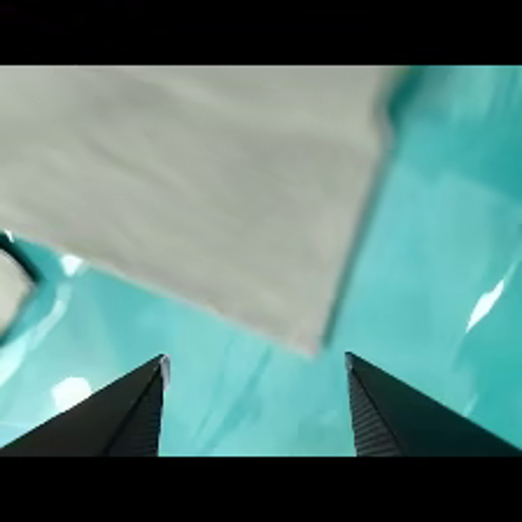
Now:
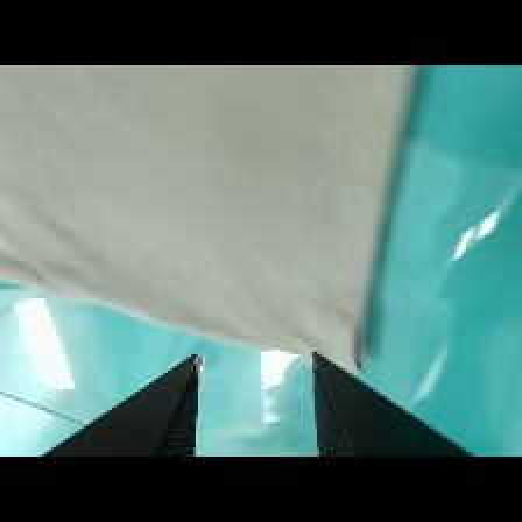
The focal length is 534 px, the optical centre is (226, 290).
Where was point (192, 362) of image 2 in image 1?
on the gripper
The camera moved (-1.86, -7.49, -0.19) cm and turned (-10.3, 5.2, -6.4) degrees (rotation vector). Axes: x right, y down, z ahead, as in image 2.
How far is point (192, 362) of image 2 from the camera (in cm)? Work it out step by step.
Match in image 1: it moves with the camera, so can't triangulate
Depth ≈ 16.0 cm
